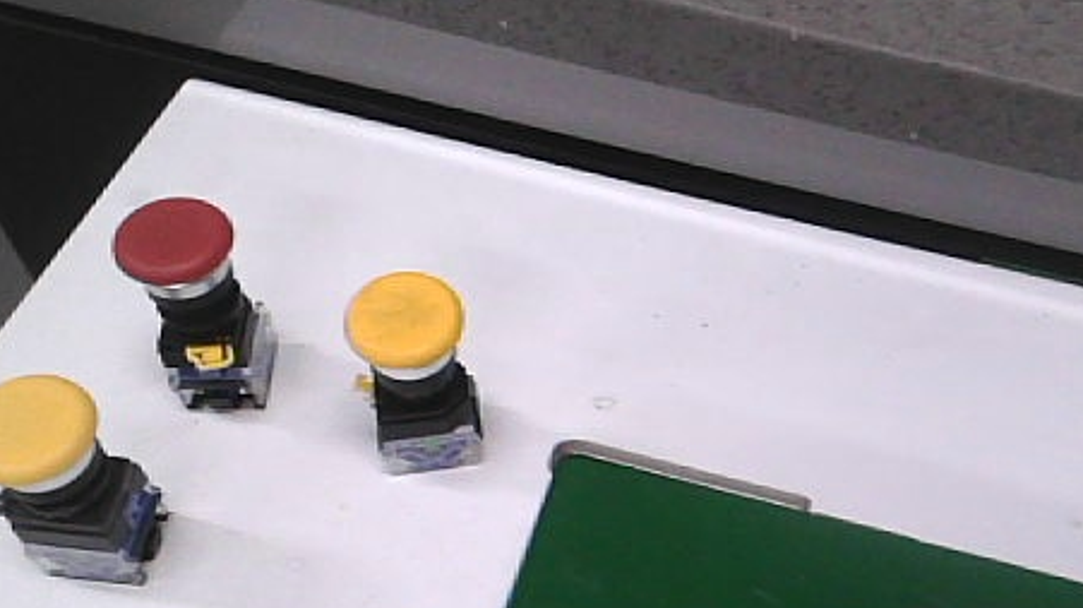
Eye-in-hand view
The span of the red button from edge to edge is 37 millimetres.
